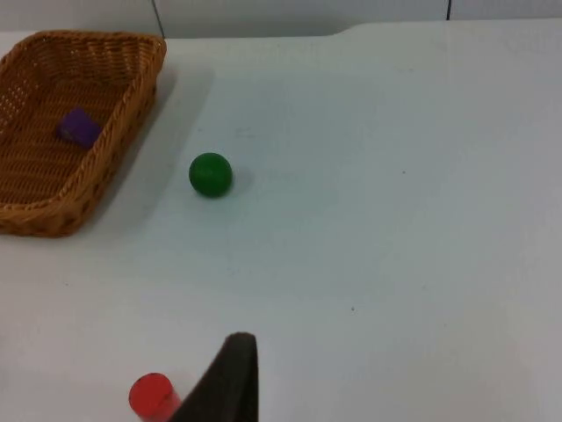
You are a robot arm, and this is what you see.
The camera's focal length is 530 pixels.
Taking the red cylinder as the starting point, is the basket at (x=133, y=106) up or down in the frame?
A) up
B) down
A
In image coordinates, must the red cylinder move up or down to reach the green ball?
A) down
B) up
B
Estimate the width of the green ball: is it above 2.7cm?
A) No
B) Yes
B
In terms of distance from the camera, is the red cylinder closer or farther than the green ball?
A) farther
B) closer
B
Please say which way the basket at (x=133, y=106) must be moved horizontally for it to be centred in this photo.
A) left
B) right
B
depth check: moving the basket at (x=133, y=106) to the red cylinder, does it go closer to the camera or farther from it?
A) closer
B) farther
A
